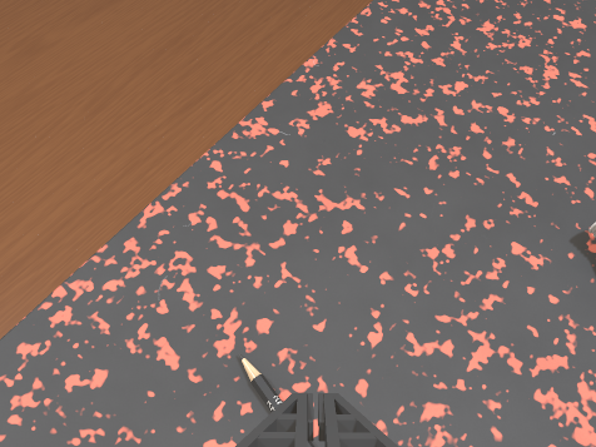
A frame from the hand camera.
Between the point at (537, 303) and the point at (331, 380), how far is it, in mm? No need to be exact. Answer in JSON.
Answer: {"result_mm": 127}
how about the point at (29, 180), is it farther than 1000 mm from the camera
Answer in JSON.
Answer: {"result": true}
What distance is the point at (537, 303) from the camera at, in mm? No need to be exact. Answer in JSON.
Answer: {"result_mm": 312}
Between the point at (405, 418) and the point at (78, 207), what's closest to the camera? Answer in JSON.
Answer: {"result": "point at (405, 418)"}
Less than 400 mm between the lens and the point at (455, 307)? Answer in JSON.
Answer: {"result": true}
